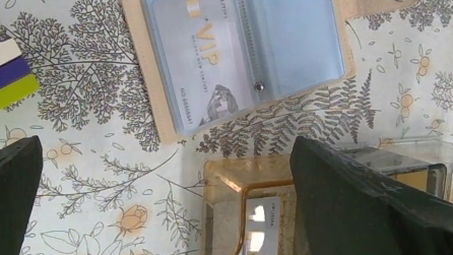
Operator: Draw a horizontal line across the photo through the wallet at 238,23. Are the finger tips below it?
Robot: yes
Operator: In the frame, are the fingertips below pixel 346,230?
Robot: no
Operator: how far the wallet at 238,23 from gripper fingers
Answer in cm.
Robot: around 16.1 cm
